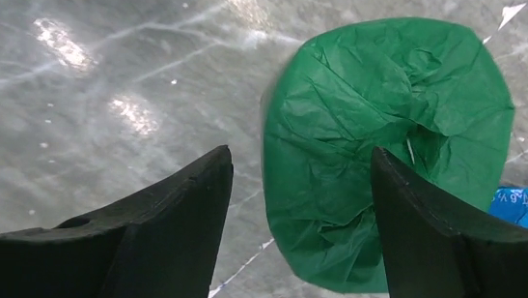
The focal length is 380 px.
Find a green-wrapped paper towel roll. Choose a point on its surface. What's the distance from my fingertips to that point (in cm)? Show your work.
Where the fingertips would meet: at (299, 156), depth ≈ 14.9 cm
Green-wrapped paper towel roll: at (414, 87), depth ≈ 14.3 cm
Forward = object depth − fingertip depth = 14.3 − 14.9 = -0.6 cm
Right of the fingertips ≈ 4.4 cm
Down from the fingertips ≈ -2.7 cm
Straight-line distance = √(forward² + right² + down²) = √((-0.6)² + 4.4² + (-2.7)²) = 5.2 cm
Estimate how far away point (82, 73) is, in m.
0.238
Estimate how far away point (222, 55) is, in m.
0.250
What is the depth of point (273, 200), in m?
0.149
